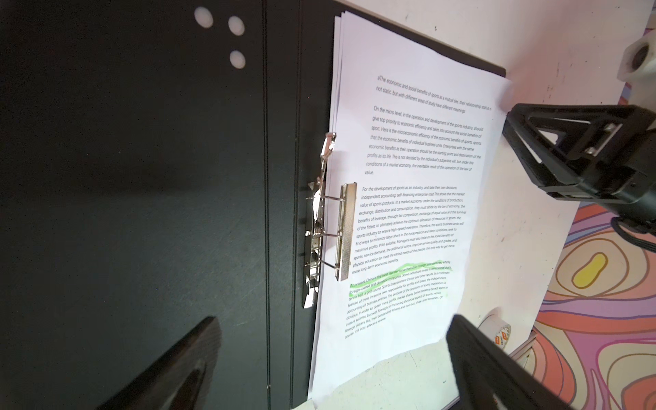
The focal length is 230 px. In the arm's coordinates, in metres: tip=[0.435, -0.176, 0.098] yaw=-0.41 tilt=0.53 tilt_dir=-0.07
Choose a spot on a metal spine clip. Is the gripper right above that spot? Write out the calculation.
Metal spine clip: pixel (315, 234)
Where the gripper would land: (269, 246)
Gap right in the image ≈ 0.035 m
Gap up in the image ≈ 0.003 m
Image right, in the arm's axes = (cos(yaw), sin(yaw)) = (cos(-0.41), sin(-0.41)) = (0.917, -0.399)
Image up, in the arm's axes = (-sin(yaw), cos(yaw)) = (0.399, 0.917)
Move = gap right · image right + gap up · image up = 0.035 · (0.917, -0.399) + 0.003 · (0.399, 0.917) = (0.033, -0.011) m
Target = tip + move = (0.435, -0.176) + (0.033, -0.011) = (0.468, -0.187) m
Distance to move = √(0.033² + (-0.011)²) = 0.035 m
Lined up (within 0.02 m)? 0.035 ≥ 0.02, so no
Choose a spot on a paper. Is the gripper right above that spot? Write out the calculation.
Paper: pixel (418, 117)
Where the gripper would land: (269, 246)
Gap right in the image ≈ 0.134 m
Gap up in the image ≈ 0.085 m
Image right, in the arm's axes = (cos(yaw), sin(yaw)) = (cos(-0.41), sin(-0.41)) = (0.917, -0.399)
Image up, in the arm's axes = (-sin(yaw), cos(yaw)) = (0.399, 0.917)
Move = gap right · image right + gap up · image up = 0.134 · (0.917, -0.399) + 0.085 · (0.399, 0.917) = (0.157, 0.024) m
Target = tip + move = (0.435, -0.176) + (0.157, 0.024) = (0.592, -0.152) m
Distance to move = √(0.157² + 0.024²) = 0.159 m
Lined up (within 0.02 m)? 0.159 ≥ 0.02, so no
